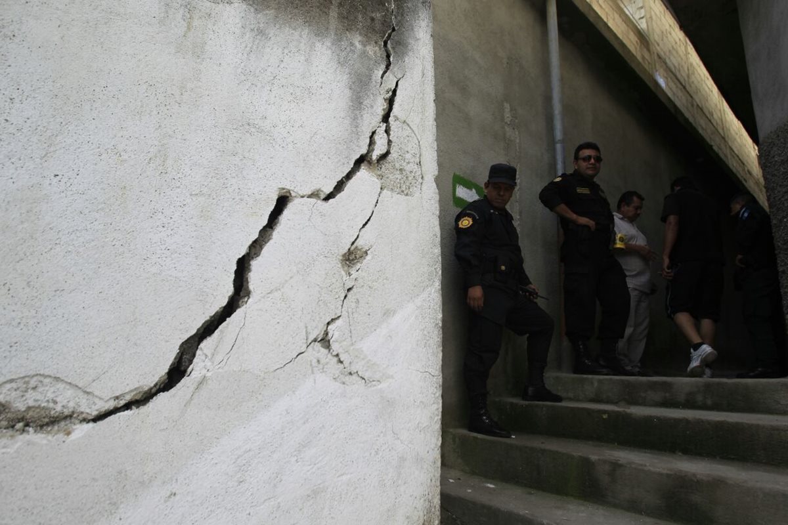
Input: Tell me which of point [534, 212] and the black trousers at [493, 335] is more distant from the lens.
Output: Point [534, 212] is more distant.
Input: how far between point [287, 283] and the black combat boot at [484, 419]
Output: Just about 6.7 feet.
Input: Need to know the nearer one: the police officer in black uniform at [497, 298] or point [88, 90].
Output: Closer: point [88, 90]
